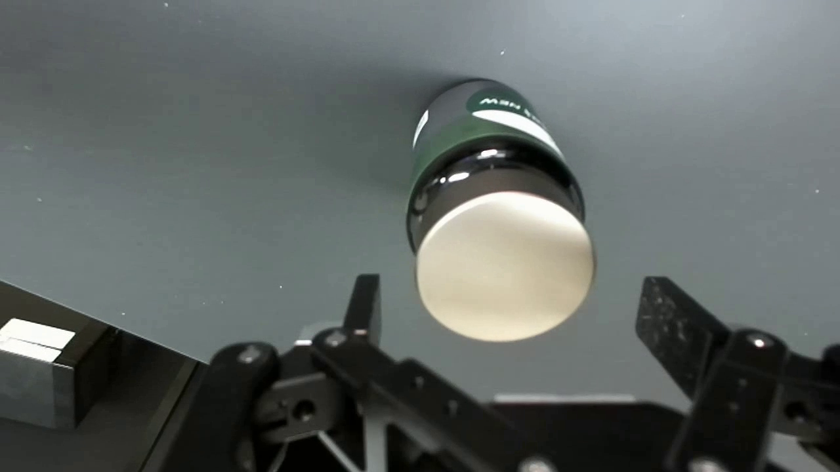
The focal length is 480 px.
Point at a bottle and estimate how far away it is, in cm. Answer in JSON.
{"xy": [500, 241], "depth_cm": 14.2}
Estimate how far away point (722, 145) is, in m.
0.248
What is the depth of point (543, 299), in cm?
15.1
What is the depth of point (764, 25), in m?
0.218
